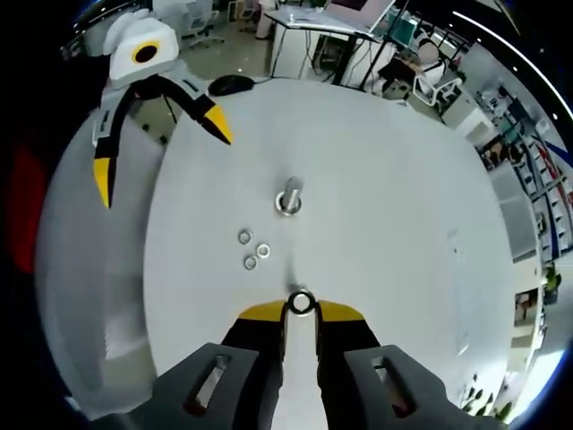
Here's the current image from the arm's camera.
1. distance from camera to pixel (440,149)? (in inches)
17.4 in or so.
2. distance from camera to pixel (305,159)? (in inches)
12.3 in or so.
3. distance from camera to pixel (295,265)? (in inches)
9.7 in or so.
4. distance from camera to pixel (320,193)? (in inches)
11.5 in or so.
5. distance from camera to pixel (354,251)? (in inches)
10.6 in or so.
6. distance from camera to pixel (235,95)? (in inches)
13.9 in or so.
